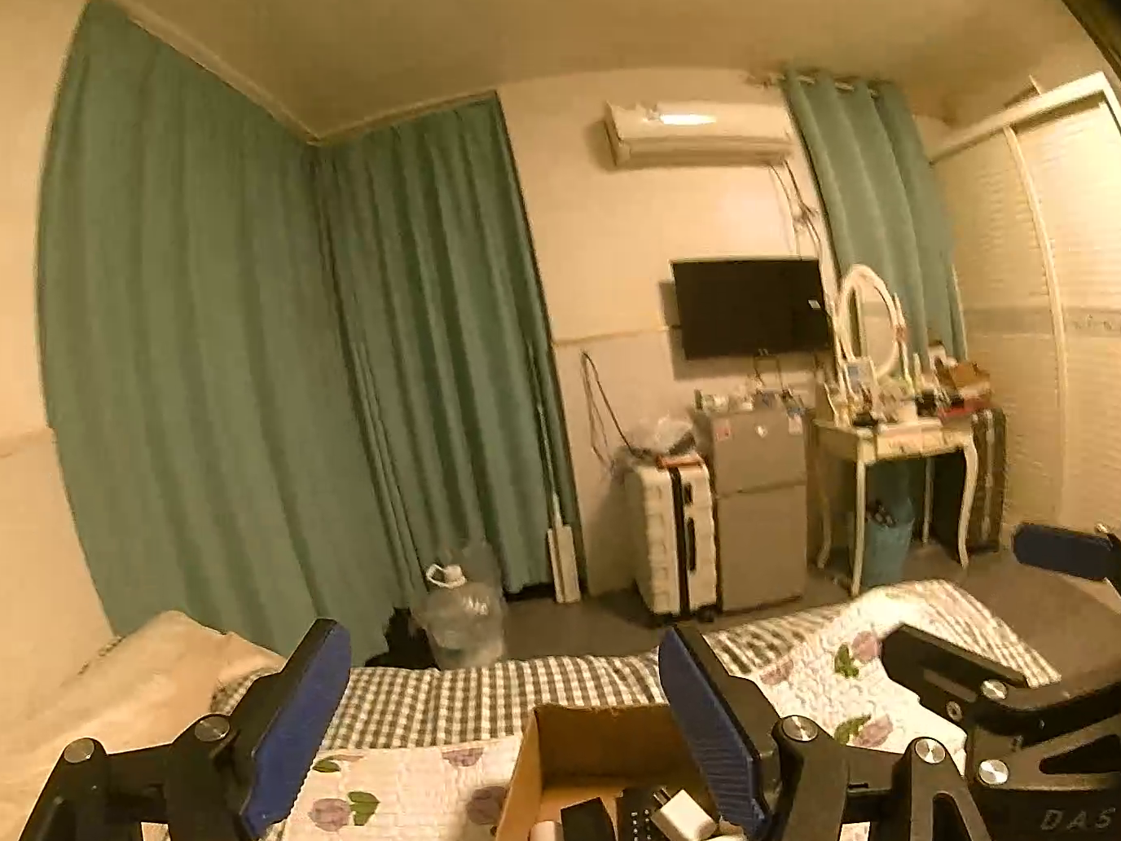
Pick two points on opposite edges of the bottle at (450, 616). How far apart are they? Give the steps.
Real size ≈ 29.6 cm
Edges: (418, 618), (502, 613)
Size in the image = sqrt((502 - 418)^2 + (618 - 613)^2) = 84 px
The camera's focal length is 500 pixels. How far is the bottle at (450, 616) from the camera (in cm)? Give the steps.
Distance = focal length * real size / size in the image = 500 * 29.6 / 84 = 176.2 cm
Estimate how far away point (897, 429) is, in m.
1.50
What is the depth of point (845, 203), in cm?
165.2
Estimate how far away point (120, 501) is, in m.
0.89
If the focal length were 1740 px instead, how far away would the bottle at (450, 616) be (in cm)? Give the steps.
Distance = focal length * real size / size in the image = 1740 * 29.6 / 84 = 613.1 cm
